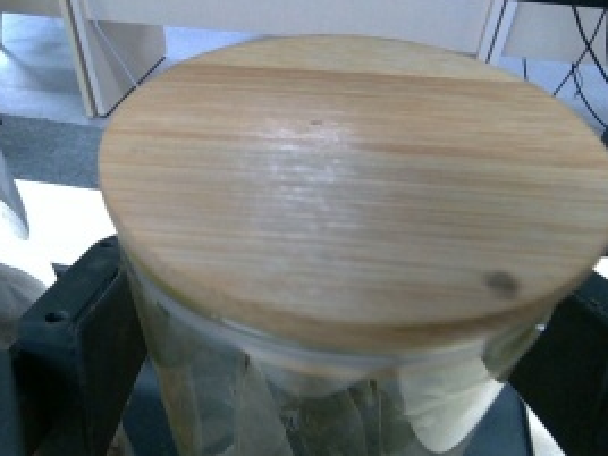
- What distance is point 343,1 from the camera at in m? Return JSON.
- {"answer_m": 1.312}
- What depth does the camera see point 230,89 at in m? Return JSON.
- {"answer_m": 0.064}
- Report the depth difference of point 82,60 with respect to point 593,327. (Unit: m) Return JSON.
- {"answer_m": 1.398}
